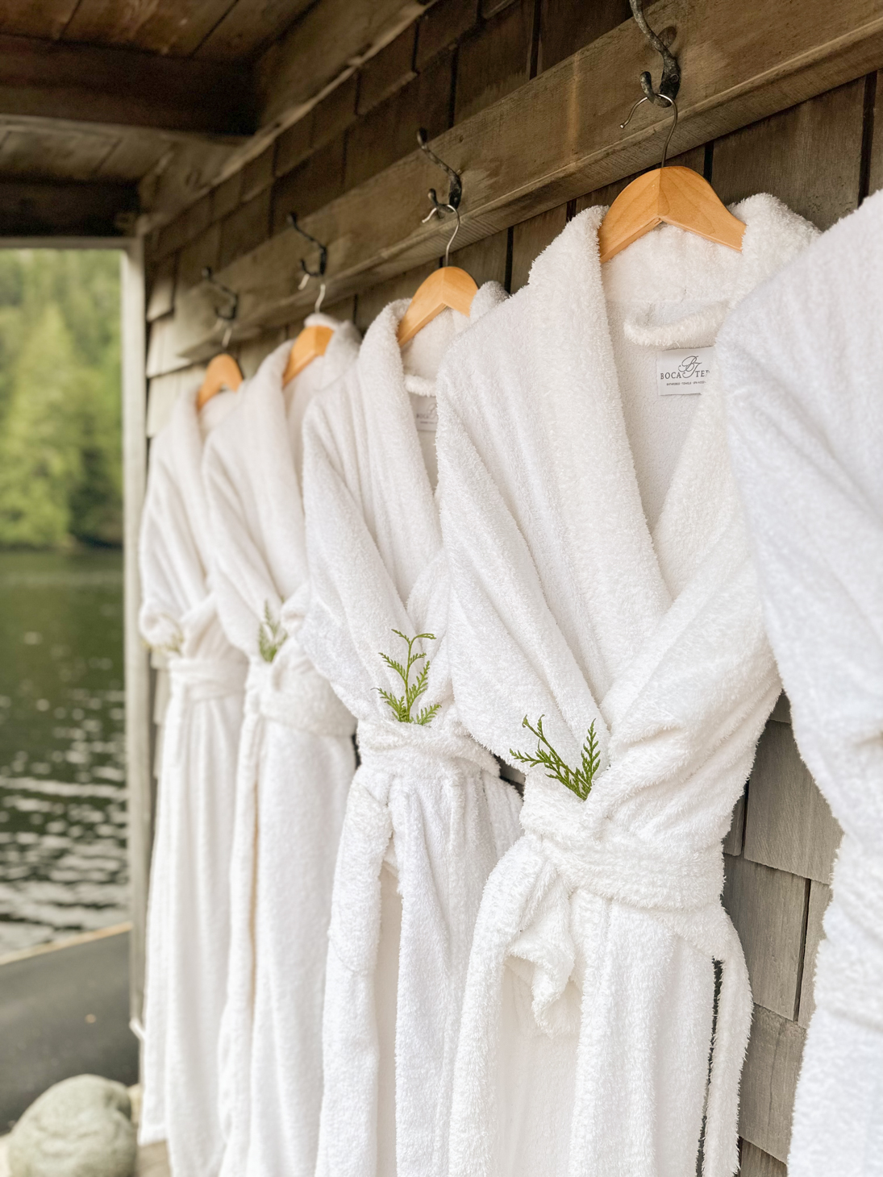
From the spot at pixel x=585, y=291 to the robe belt tied in knot located at x=625, y=860 it is seventy-nine centimetres.
From the viewpoint of this photo, the green cedar sprig located at x=558, y=765 is two hundred fifteen centimetres away.
The wooden hanger located at x=668, y=206 has a depth from the camera of two hundred sixteen centimetres.
In camera coordinates, the robe collar located at x=598, y=418 has a depth of two hundred nineteen centimetres.
Measured from the camera, the robe belt tied in knot located at x=625, y=860 is two hundred six centimetres away.
